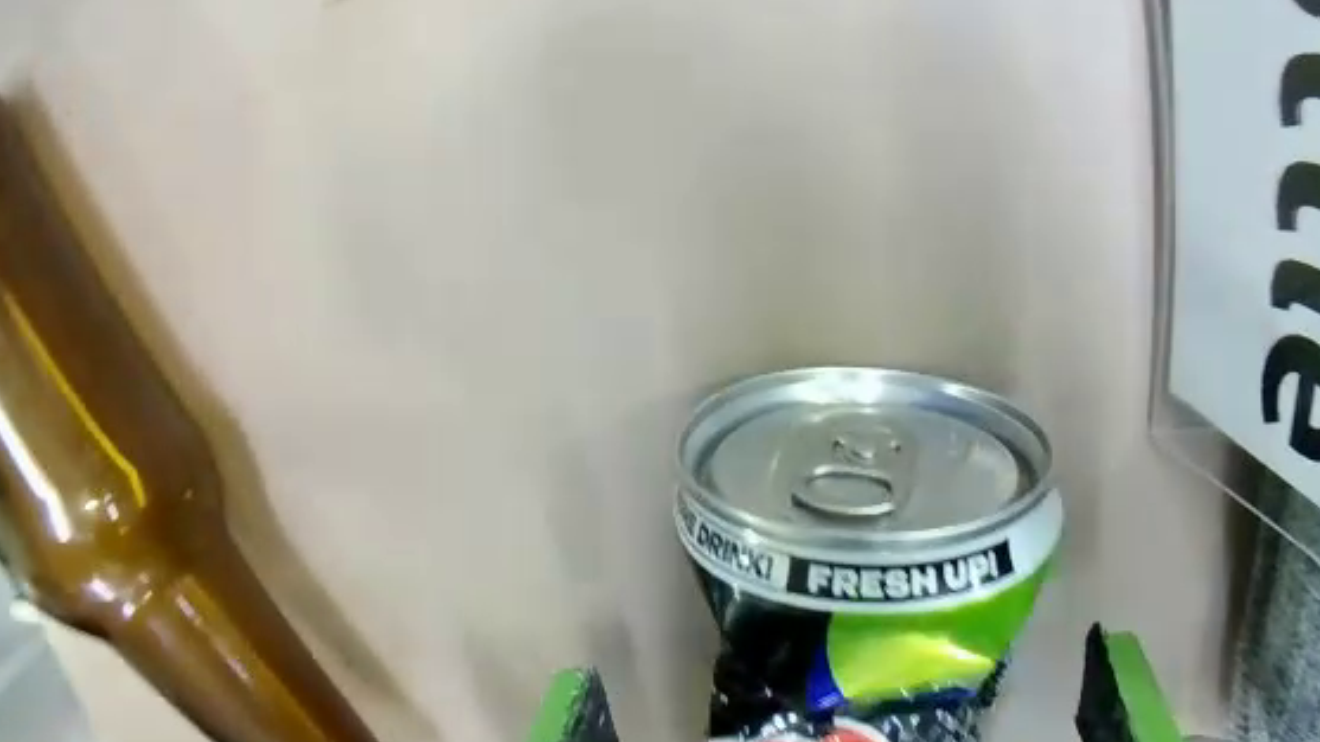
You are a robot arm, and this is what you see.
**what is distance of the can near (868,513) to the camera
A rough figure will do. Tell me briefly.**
About 103 millimeters from the camera.

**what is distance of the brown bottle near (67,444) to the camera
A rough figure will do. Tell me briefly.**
About 132 millimeters from the camera.

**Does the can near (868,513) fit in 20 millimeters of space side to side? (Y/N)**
N

